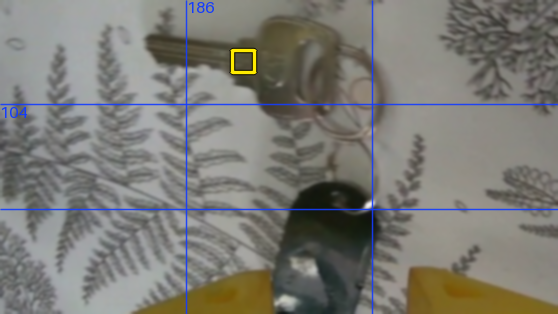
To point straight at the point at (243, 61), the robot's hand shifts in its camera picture up.
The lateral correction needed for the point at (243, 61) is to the left.
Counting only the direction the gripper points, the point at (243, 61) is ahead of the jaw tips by 5 centimeters.
